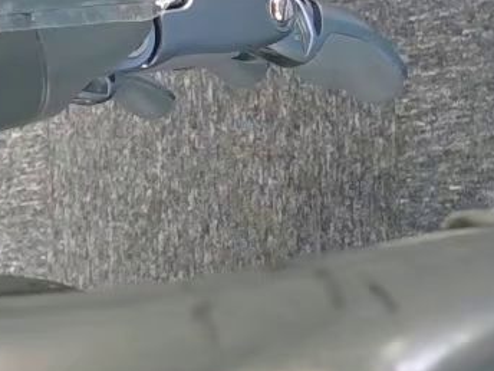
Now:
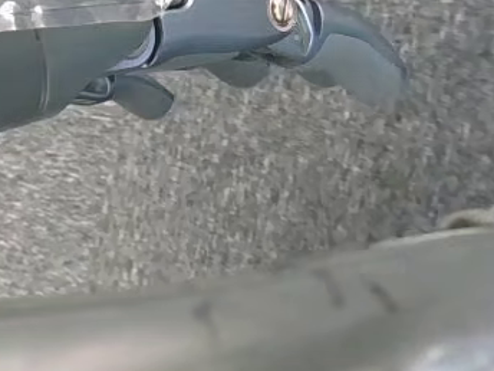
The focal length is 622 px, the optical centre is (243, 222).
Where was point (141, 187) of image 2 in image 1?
[81, 255]
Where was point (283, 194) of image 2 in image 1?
[212, 223]
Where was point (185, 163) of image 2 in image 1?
[117, 220]
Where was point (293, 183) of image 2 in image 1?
[219, 210]
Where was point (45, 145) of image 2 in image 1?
out of view
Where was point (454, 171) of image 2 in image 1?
[356, 159]
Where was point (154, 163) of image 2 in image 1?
[88, 229]
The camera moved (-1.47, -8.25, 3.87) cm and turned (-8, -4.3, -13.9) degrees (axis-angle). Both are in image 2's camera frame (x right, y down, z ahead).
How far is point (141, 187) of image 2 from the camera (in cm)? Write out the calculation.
Match in image 1: (81, 255)
Lens distortion: small
Corrected for the turn = (81, 255) rotated by (8, 4.3, 13.9) degrees = (136, 135)
Disparity in y = 135 - 187 = -52 px
Pixels from centre = 135 - 222 = -87 px
Depth = (focal length * move down - pixels from centre * move ahead) / disparity = (622 * (-8.25) - (-87) * 3.87) / (-52) = (-5131.5 - (-336.69)) / (-52) = -4794.81 / (-52) = 92.2 cm
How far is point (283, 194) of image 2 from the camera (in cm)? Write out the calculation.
Match in image 1: (212, 223)
Lens distortion: small
Corrected for the turn = (212, 223) rotated by (8, 4.3, 13.9) degrees = (269, 135)
Disparity in y = 135 - 194 = -59 px
Pixels from centre = 135 - 222 = -87 px
Depth = (focal length * move down - pixels from centre * move ahead) / disparity = (622 * (-8.25) - (-87) * 3.87) / (-59) = (-5131.5 - (-336.69)) / (-59) = -4794.81 / (-59) = 81.3 cm
